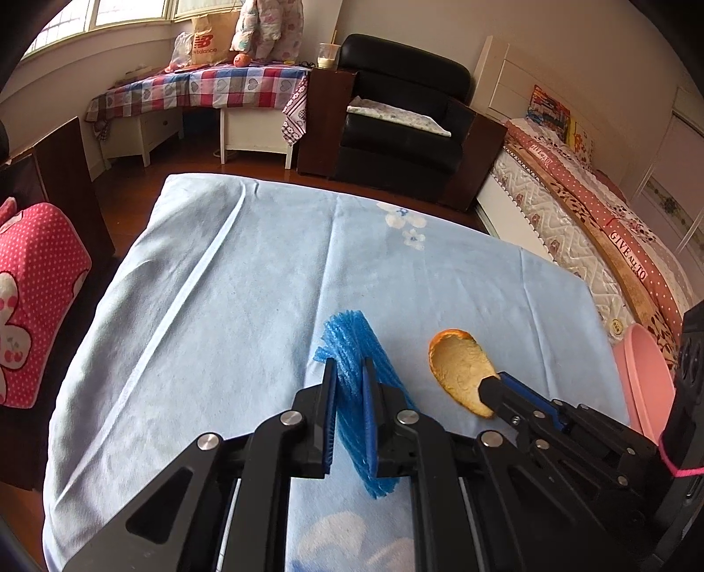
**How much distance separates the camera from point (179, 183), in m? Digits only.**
0.215

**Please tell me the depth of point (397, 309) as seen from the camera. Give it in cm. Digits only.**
19.6

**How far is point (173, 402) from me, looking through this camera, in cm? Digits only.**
12.1

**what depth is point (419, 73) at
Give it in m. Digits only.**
1.134

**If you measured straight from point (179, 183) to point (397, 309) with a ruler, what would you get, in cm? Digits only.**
24.0

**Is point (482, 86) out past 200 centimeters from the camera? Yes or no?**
No.

